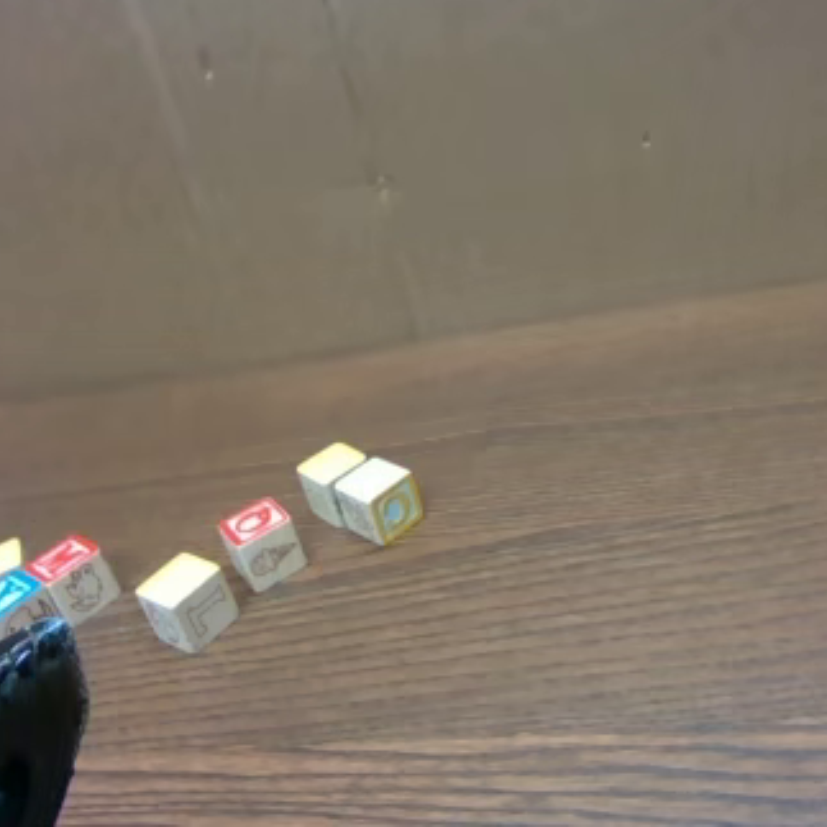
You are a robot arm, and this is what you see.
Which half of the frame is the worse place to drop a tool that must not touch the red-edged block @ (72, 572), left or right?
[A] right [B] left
B
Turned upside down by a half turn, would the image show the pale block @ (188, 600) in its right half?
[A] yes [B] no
A
